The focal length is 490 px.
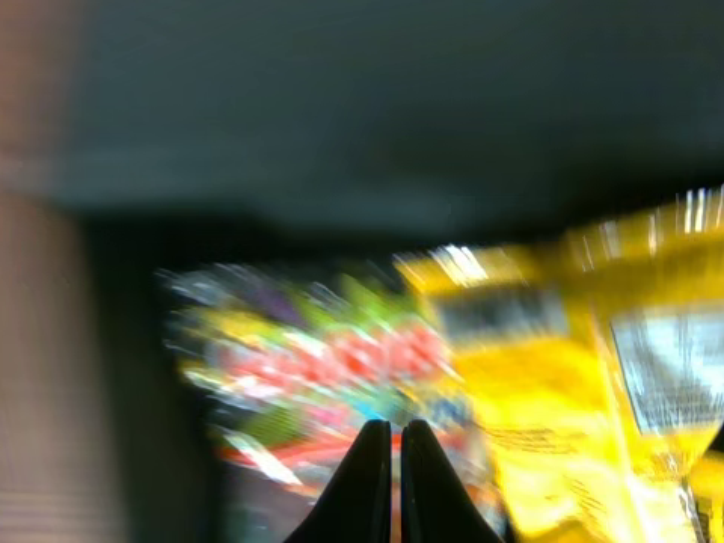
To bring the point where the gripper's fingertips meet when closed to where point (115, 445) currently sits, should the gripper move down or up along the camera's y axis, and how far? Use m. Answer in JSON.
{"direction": "down", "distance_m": 0.041}

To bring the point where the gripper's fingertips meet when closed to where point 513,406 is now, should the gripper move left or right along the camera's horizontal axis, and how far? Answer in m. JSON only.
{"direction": "right", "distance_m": 0.042}

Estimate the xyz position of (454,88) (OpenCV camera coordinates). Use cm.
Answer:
(3.6, -7.0, 18.5)

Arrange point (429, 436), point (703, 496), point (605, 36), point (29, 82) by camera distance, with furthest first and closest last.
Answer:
point (29, 82), point (605, 36), point (703, 496), point (429, 436)

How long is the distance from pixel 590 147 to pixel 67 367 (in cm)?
23.2

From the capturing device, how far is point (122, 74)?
0.643ft

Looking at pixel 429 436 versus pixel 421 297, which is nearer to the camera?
pixel 429 436

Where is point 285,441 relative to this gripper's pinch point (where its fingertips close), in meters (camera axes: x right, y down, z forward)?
(-0.037, 0.037, 0.111)

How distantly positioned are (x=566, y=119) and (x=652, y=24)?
0.151 ft

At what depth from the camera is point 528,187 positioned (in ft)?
0.612

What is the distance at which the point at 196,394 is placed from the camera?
8.23 inches

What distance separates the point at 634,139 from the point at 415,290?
10.2 centimetres

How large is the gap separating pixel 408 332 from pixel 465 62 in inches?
4.16

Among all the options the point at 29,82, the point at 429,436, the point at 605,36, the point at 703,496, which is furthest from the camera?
the point at 29,82

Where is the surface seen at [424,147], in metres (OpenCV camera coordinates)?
(0.024, -0.048, 0.189)

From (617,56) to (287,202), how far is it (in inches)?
5.41

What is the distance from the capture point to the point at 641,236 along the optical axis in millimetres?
155

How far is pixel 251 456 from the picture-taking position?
0.210 meters

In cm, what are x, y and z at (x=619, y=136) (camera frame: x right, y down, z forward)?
(9.9, -5.2, 18.1)

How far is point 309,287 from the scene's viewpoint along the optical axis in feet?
0.652

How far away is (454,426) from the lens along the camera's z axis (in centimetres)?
19.5

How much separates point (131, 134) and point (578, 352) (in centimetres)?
18.3

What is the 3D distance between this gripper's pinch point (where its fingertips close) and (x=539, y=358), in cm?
7.6

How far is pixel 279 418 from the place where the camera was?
0.674 feet

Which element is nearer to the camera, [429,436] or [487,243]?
[429,436]

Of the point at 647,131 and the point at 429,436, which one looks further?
the point at 647,131

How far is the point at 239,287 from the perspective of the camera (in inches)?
7.95
